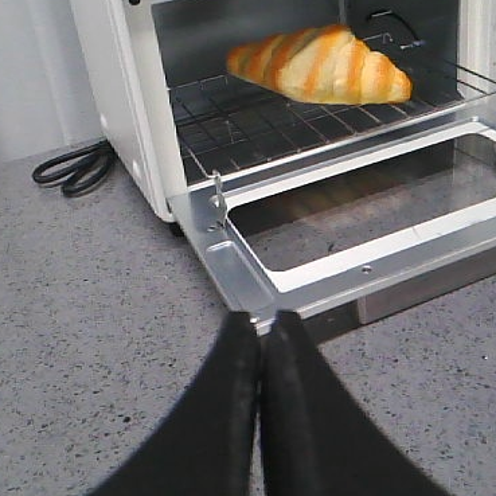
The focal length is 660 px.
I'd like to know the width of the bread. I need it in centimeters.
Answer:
6.0 cm
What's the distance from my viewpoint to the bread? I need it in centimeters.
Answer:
50.2 cm
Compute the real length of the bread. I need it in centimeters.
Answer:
13.8 cm
